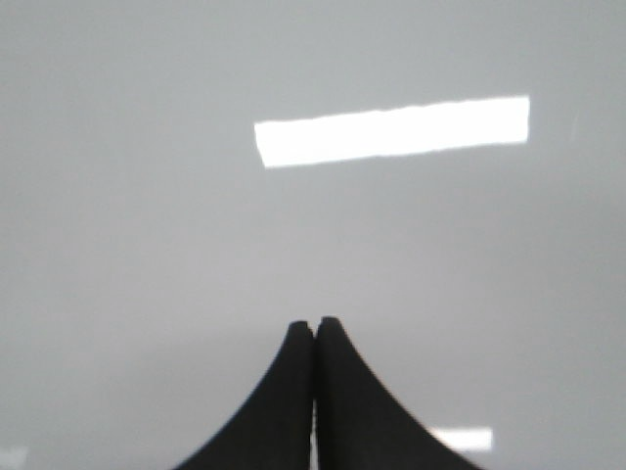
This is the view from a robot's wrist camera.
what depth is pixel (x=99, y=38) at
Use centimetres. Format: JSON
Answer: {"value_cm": 27.2}
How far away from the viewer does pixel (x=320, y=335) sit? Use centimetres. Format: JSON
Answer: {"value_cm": 10.3}
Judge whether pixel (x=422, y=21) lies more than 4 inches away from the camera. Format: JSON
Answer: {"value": true}
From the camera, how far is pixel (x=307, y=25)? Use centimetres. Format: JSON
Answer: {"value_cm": 26.4}
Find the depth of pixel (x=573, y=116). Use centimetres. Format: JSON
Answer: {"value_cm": 23.5}
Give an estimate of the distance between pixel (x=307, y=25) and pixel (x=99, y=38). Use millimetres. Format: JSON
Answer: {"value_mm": 118}
